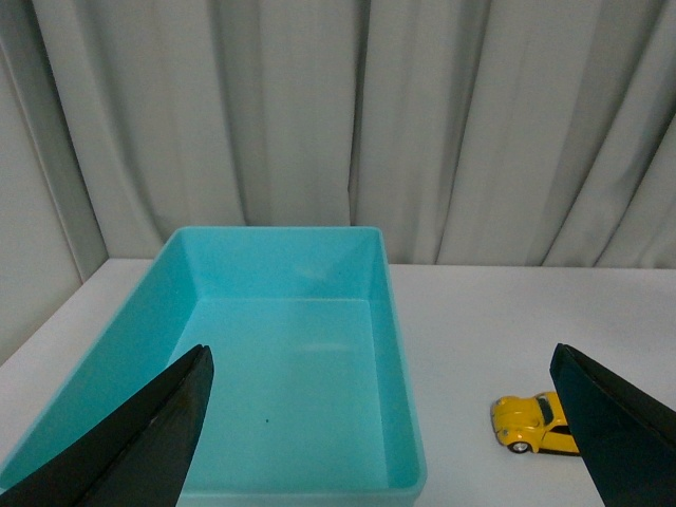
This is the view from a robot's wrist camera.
Along the viewing direction, how far away is the bin at (306,391)?
A) 28 cm B) 41 cm
B
I'm trying to tell which is farther from the camera, pixel (417,252) or pixel (83,24).
A) pixel (83,24) B) pixel (417,252)
B
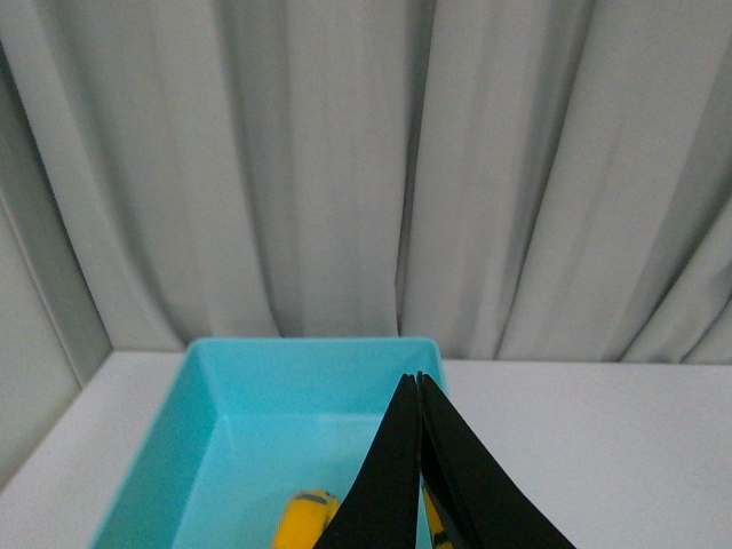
Along the viewing direction, how far away is the toy at (301,519)?
A) 69 cm B) 35 cm
B
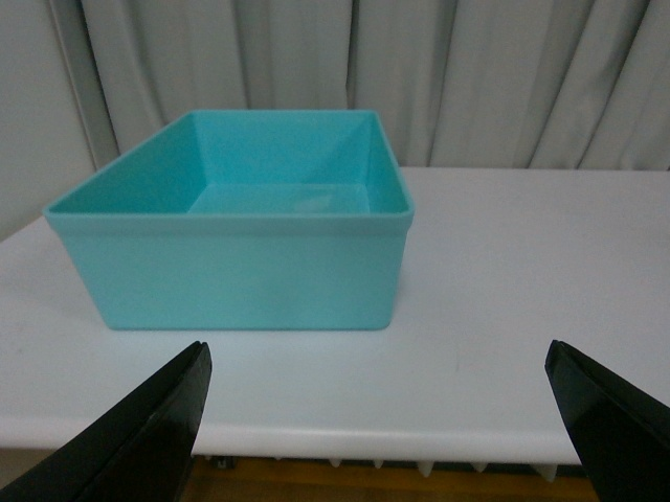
Along the viewing direction, how far away is the white bench at (525,292)?
A) 39 cm B) 55 cm
A
